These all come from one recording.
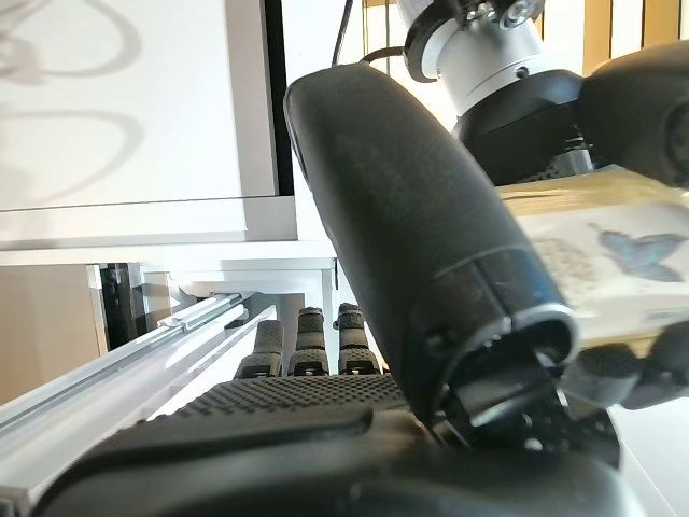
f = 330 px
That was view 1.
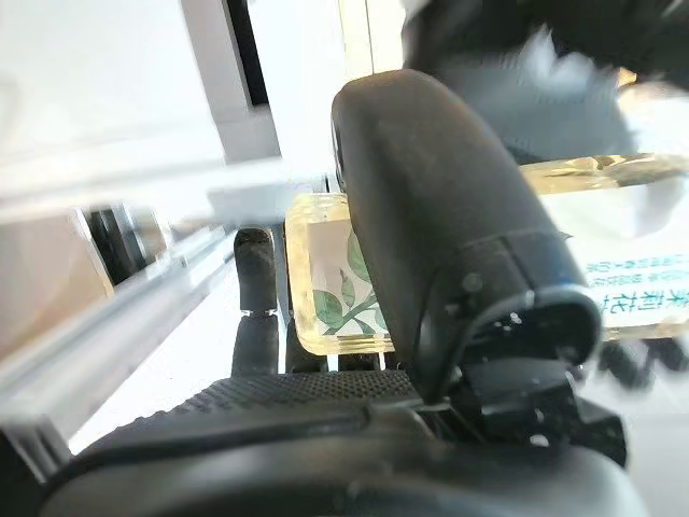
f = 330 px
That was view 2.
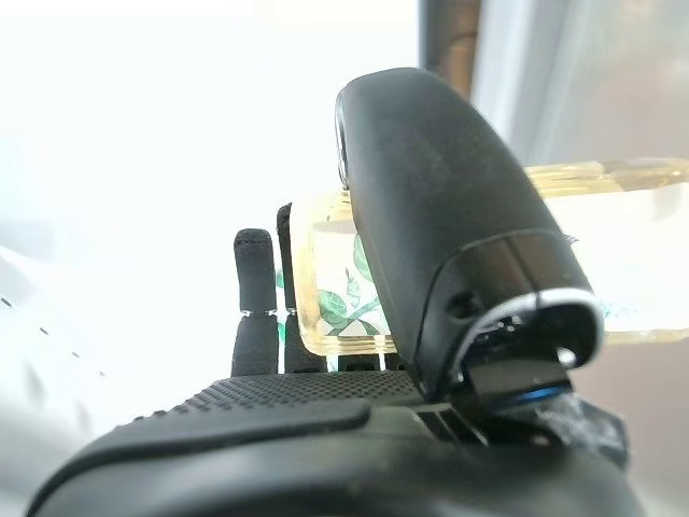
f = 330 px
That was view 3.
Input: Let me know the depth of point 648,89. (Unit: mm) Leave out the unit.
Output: 217
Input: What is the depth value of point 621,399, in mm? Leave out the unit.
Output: 436
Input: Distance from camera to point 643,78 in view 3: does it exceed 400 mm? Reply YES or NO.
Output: NO
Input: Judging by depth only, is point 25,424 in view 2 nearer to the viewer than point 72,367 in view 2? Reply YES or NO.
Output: YES
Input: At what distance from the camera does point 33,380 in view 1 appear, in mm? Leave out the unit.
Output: 593
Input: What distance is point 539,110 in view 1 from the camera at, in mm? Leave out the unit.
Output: 152
